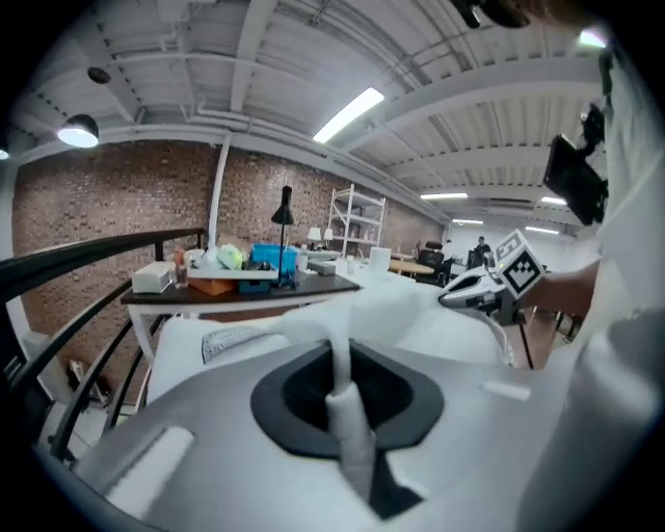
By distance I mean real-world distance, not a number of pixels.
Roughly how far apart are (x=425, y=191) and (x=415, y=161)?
1.618 m

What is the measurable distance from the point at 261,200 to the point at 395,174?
3.060m

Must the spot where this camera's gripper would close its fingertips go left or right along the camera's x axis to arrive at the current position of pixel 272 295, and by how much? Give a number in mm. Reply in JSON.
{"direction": "left", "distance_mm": 300}

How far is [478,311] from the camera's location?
22.2 centimetres

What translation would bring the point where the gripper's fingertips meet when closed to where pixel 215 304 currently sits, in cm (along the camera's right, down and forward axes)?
(-50.5, 12.2, 43.0)

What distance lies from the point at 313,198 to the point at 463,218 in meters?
5.131

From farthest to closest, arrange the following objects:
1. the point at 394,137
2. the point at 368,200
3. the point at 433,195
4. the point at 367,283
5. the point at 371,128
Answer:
the point at 433,195 > the point at 368,200 > the point at 394,137 > the point at 371,128 > the point at 367,283

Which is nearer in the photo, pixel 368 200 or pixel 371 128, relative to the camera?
pixel 371 128

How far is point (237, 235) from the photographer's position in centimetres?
235.2

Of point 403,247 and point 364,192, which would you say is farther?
point 403,247

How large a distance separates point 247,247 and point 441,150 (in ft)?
11.713

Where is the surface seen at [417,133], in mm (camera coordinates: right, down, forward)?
(1350, -2178, 2045)

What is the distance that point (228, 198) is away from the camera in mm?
2162

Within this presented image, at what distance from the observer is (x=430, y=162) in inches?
103.39

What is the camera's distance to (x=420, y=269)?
1.977m

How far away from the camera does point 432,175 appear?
330.0cm

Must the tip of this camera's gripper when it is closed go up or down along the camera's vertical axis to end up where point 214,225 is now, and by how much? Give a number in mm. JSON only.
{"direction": "up", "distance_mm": 608}

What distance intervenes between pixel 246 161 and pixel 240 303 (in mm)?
2704

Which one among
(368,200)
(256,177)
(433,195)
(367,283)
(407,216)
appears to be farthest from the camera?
(407,216)

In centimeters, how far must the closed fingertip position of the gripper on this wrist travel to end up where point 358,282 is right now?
93.2

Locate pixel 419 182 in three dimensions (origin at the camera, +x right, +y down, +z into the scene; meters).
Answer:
(2.346, -2.288, 3.926)

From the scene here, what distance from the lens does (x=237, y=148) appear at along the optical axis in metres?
2.034

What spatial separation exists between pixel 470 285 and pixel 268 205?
291.4 cm

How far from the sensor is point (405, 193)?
415.6cm

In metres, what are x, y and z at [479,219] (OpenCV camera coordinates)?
(4.747, -1.418, 4.097)

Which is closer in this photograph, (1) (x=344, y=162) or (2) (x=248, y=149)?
(2) (x=248, y=149)

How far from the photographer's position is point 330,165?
2.985m
